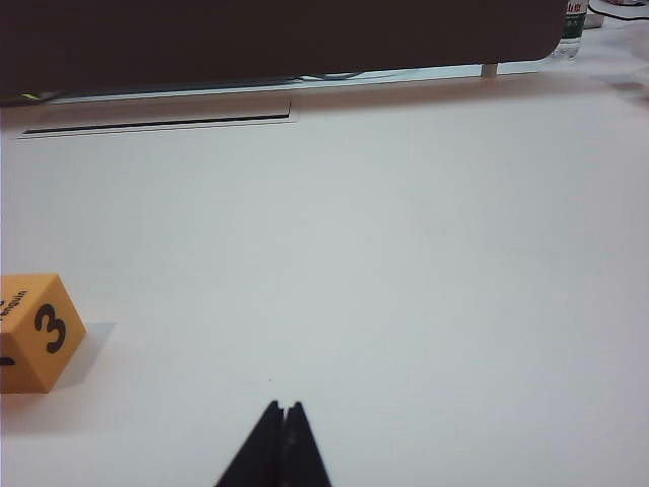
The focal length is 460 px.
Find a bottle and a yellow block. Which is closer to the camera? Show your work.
Bottle: at (573, 21), depth ≈ 77.6 cm
Yellow block: at (31, 332), depth ≈ 25.5 cm
Depths: 25.5 < 77.6
Closer to the camera: yellow block
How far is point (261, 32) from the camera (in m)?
0.684
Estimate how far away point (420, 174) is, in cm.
46.5
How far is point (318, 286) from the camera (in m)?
0.330
